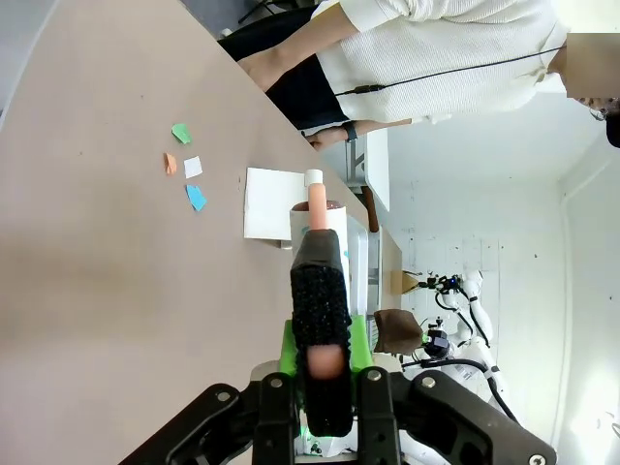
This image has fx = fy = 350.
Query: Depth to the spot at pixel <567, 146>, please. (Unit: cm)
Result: 293.8 centimeters, roughly.
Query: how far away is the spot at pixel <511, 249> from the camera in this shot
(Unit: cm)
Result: Estimated at 380.3 centimeters.
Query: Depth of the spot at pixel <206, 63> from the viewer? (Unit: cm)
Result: 37.9 centimeters or so.
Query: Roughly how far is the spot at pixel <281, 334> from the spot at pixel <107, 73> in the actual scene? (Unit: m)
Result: 0.471 meters or so.
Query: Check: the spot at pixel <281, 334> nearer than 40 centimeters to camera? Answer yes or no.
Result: No.
